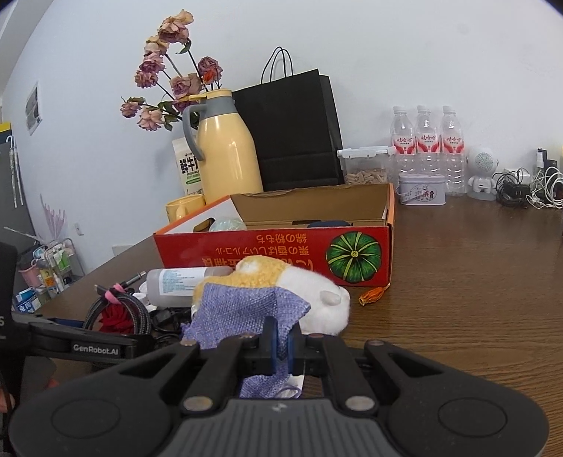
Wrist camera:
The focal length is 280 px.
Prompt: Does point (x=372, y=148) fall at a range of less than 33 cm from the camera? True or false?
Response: False.

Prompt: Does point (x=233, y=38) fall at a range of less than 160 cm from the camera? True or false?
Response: True.

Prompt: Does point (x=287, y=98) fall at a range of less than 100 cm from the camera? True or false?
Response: True.

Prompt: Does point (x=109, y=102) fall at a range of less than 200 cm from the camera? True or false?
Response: True.

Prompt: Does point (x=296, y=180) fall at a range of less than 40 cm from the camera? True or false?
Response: False.

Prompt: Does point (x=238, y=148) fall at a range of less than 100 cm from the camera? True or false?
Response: True.

